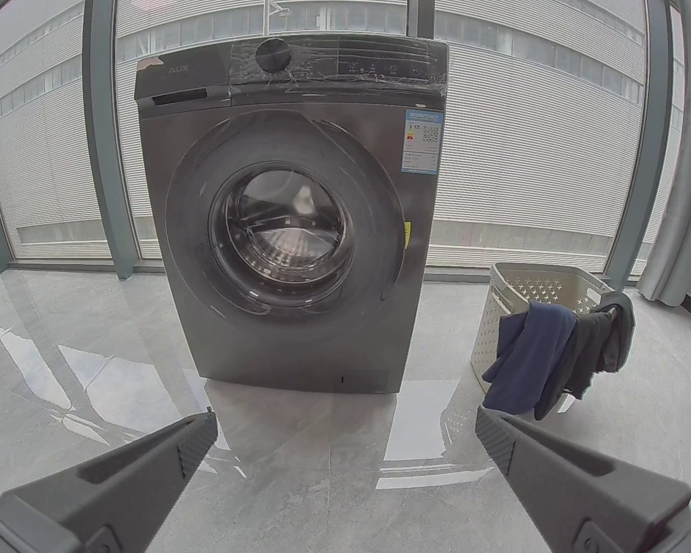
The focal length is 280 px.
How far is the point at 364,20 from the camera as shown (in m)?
0.858

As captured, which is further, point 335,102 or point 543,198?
point 543,198

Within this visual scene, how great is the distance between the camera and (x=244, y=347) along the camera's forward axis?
681mm

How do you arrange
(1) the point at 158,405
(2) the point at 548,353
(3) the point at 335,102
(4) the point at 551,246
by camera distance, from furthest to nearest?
(4) the point at 551,246
(1) the point at 158,405
(2) the point at 548,353
(3) the point at 335,102

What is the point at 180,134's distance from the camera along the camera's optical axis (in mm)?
446

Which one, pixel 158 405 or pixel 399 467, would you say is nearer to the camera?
pixel 399 467

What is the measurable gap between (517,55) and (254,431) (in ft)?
5.773

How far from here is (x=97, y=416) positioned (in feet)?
1.910

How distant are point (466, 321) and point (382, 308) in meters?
0.644

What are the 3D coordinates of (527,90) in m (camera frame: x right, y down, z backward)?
(0.856, -0.870, -1.020)

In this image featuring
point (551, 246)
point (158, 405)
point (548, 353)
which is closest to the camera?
point (548, 353)

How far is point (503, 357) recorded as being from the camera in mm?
612

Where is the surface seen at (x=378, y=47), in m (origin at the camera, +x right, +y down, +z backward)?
(0.056, -0.375, -0.376)

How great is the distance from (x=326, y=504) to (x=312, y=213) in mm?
603

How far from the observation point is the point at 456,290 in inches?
52.07

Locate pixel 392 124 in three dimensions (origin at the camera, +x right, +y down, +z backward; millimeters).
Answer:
(81, -258, -438)

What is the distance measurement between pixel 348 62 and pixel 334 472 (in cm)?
81.1

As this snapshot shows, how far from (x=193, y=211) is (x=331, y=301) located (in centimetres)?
34.8

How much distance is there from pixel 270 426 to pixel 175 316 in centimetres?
67.5

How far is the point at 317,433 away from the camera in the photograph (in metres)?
0.646

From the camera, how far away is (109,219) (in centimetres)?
113.8

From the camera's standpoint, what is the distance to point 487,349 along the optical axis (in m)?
0.748

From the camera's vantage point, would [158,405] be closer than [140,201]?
Yes
